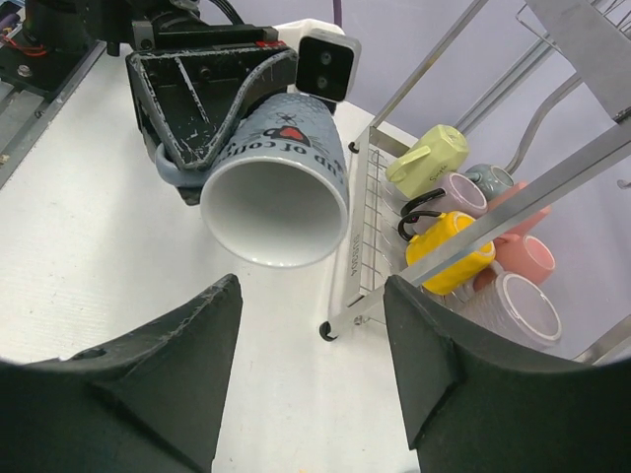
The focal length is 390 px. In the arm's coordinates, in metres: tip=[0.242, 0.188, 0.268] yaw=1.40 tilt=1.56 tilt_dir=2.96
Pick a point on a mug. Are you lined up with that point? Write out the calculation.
Mug: at (274, 194)
Going straight down, the gripper lands at: (168, 422)
Error right in the image ~ -0.011 m, ignoring height (the point only appears right of the landing spot because of the viewpoint)
Error up in the image ~ 0.065 m
Image right, in the arm's axes = (cos(yaw), sin(yaw)) = (cos(1.40), sin(1.40)) = (0.170, 0.985)
Image up, in the arm's axes = (-sin(yaw), cos(yaw)) = (-0.985, 0.170)
Move = error right * image right + error up * image up = -0.011 * (0.170, 0.985) + 0.065 * (-0.985, 0.170) = (-0.066, 0.000) m
Target = tip + move = (0.242, 0.188) + (-0.066, 0.000) = (0.176, 0.188) m
Distance to move = sqrt((-0.066)**2 + 0.000**2) = 0.066 m
Lined up (within 0.02 m)? 0.066 >= 0.02, so no
